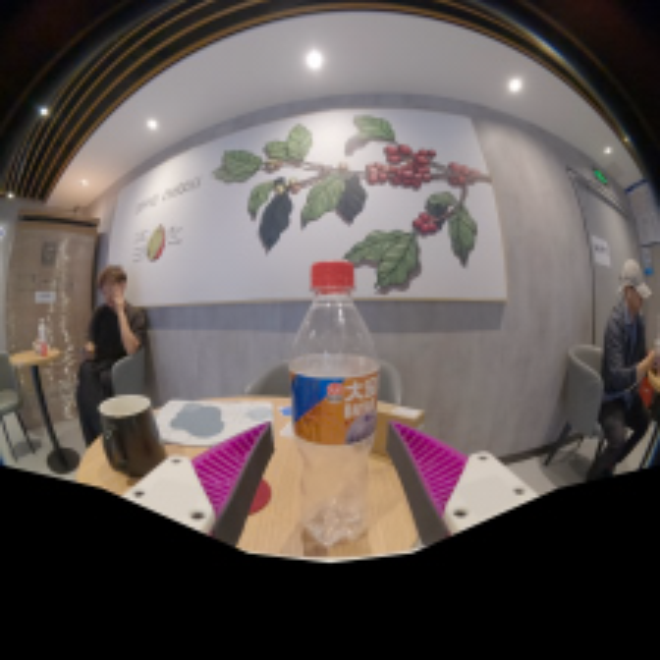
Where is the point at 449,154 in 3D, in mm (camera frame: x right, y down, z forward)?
(663, -971, 1070)

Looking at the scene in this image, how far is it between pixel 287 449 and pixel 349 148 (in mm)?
1428

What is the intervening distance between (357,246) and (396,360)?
0.60 metres

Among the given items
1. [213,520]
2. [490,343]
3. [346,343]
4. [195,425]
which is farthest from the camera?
[490,343]

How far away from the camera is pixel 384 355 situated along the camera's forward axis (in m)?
1.27

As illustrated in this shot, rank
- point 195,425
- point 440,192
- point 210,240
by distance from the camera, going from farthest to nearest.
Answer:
point 210,240 > point 440,192 > point 195,425

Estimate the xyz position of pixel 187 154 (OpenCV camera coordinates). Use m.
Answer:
(-1.064, -1.296, 1.345)

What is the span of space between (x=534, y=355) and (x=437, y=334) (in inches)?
26.50

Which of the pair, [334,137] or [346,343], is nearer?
[346,343]

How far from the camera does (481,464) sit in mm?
84

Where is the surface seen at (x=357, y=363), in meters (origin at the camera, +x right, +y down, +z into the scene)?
(0.017, 0.021, 0.157)

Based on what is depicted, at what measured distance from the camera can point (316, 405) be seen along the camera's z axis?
0.15 metres

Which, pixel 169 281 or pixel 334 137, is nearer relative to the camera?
pixel 334 137

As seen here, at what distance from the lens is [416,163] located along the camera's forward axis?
111.1cm

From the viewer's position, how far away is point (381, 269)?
47.53 inches

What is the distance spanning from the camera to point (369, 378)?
16.0 centimetres

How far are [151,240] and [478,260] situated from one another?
2.10 metres

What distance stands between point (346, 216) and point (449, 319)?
734 mm

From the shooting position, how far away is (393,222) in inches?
46.14

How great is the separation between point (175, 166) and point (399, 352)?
2029 mm

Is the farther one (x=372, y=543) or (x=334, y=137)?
(x=334, y=137)

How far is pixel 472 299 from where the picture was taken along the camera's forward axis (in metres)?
1.15

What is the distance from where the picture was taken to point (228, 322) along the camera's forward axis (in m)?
1.47
